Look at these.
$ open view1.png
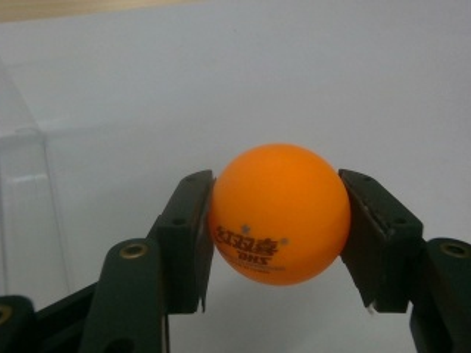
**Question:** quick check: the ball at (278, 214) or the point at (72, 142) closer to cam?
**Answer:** Looks like the ball at (278, 214).

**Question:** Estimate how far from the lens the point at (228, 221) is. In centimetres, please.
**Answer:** It's roughly 7.4 centimetres from the lens.

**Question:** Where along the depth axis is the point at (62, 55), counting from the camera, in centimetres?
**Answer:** The depth is 22.9 centimetres.

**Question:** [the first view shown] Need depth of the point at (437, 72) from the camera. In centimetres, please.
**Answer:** 27.9 centimetres or so.

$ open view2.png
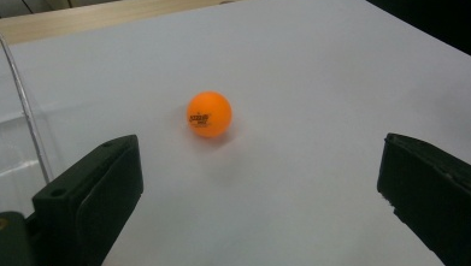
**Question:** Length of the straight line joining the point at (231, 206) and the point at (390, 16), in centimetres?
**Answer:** My estimate is 47.8 centimetres.

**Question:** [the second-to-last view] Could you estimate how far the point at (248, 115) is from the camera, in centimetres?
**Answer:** It's roughly 22.1 centimetres from the lens.

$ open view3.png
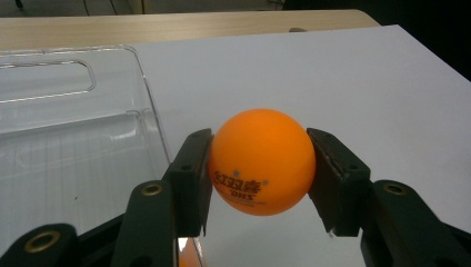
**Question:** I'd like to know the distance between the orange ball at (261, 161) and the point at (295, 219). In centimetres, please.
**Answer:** 16.9 centimetres or so.

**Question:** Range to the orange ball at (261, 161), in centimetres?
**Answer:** Its depth is about 7.0 centimetres.

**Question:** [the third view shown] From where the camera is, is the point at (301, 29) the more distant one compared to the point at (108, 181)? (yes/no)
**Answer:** Yes

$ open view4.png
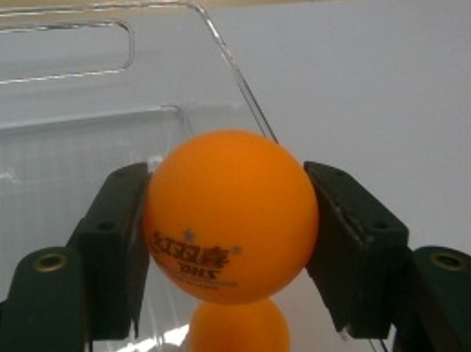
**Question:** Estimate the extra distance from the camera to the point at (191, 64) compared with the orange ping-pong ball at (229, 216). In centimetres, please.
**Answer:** 17.1 centimetres, approximately.

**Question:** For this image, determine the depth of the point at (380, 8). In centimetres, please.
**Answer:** Around 39.7 centimetres.

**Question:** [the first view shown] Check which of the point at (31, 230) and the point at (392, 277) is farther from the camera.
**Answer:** The point at (31, 230), by depth.

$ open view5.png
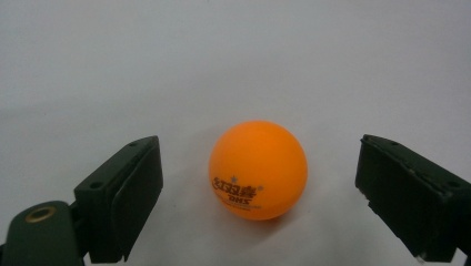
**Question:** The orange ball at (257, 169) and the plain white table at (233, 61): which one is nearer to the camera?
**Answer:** The orange ball is closer.

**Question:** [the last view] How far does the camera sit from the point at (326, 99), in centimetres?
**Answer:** The point at (326, 99) sits about 15.5 centimetres away.

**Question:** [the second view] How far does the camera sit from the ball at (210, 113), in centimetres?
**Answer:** Depth: 21.4 centimetres.

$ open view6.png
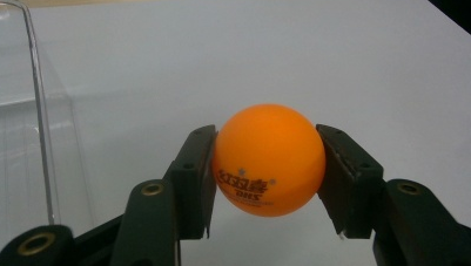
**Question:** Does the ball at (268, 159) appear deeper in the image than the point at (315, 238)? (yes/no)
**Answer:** No

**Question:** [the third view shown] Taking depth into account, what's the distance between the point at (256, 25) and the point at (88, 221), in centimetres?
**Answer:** Just about 39.9 centimetres.

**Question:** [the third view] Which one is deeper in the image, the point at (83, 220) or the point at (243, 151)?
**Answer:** The point at (83, 220) is the farther one.

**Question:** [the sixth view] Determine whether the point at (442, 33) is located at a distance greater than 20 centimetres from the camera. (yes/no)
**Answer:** Yes

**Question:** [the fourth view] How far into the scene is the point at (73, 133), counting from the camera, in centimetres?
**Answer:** Looks like 23.5 centimetres.

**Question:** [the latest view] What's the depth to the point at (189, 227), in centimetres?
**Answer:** Close to 7.4 centimetres.

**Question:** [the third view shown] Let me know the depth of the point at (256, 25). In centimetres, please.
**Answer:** The depth is 43.9 centimetres.

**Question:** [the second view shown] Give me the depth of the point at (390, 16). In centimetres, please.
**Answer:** The depth is 47.3 centimetres.

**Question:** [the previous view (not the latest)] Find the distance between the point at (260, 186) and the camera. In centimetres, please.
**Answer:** 8.2 centimetres from the camera.

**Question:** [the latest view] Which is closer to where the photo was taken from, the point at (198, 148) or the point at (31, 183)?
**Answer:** The point at (198, 148) is closest.

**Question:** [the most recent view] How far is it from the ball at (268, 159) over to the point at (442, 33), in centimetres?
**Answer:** I'd say 46.8 centimetres.

